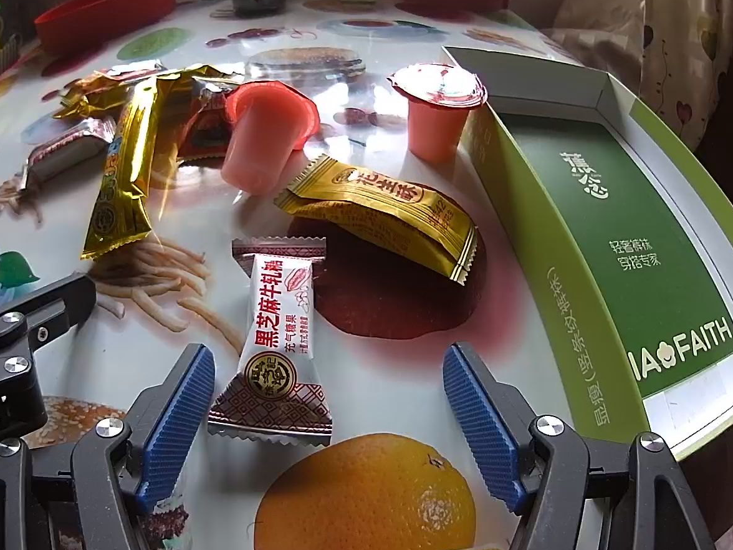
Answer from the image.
<question>How wide do my fingers need to spread to hold the gold peanut-candy packet at <412, 221>?</question>
<answer>3 centimeters</answer>
<question>Depth-wise, the gold peanut-candy packet at <412, 221> or the red bowl at <121, 7>: which comes first?
[a] the red bowl
[b] the gold peanut-candy packet</question>
<answer>b</answer>
<question>real length of the gold peanut-candy packet at <412, 221>?
[a] 34 centimeters
[b] 8 centimeters
[c] 17 centimeters</question>
<answer>b</answer>
